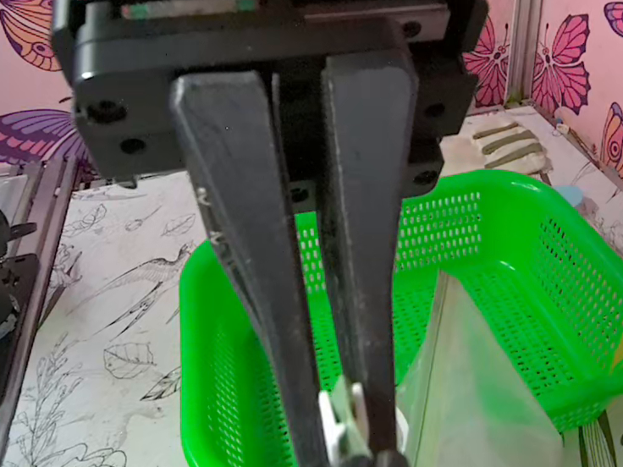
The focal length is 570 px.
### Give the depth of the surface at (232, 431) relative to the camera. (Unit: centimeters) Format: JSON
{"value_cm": 48.7}

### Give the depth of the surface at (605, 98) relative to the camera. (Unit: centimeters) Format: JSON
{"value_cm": 75.3}

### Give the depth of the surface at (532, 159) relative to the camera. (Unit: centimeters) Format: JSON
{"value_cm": 77.8}

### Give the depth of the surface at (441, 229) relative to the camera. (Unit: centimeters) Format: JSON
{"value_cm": 61.3}

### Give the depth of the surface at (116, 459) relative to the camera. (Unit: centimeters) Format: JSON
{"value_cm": 52.5}

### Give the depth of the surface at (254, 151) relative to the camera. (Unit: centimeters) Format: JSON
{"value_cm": 12.2}

